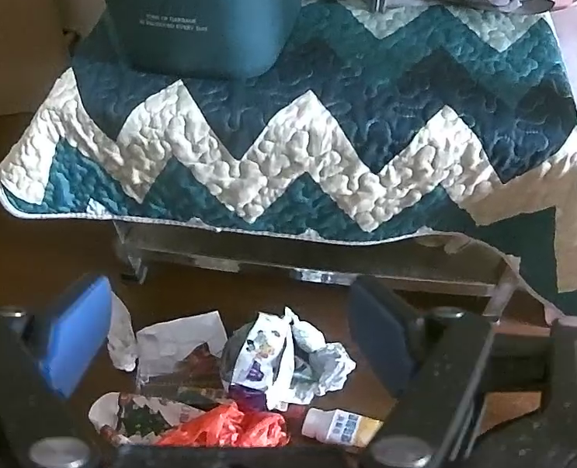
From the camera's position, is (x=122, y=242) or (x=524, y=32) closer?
(x=524, y=32)

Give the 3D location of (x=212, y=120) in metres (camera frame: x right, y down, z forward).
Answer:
(-0.078, -0.116, 0.578)

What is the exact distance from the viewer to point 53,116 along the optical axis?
60.0cm

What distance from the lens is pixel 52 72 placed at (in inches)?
42.72

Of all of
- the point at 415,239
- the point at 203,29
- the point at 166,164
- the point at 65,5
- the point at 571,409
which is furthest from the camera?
the point at 65,5

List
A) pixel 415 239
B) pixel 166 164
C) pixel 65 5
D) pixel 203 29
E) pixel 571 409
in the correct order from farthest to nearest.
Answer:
pixel 65 5 > pixel 415 239 > pixel 166 164 > pixel 203 29 > pixel 571 409

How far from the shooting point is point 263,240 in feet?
2.672

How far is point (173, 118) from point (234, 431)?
0.391 m

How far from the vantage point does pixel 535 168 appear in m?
0.558

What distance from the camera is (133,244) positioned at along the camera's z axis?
82.0cm

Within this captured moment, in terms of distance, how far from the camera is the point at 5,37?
992 millimetres

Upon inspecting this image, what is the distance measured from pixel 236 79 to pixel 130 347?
0.446 m

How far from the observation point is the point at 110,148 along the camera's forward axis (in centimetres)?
62.0

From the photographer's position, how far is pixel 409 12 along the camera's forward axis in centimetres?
67.8

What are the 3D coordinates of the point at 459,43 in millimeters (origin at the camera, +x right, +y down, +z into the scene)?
(208, -221, 639)

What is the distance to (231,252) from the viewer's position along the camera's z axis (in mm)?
812

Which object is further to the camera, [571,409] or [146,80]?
[146,80]

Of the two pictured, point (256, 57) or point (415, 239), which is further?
point (415, 239)

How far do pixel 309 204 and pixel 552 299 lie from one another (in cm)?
33.9

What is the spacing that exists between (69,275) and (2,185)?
0.296m

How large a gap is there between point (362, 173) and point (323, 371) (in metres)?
0.309

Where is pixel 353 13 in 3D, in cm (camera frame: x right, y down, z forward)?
(8.5, -27.2, 67.7)

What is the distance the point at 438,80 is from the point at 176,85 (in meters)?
0.287
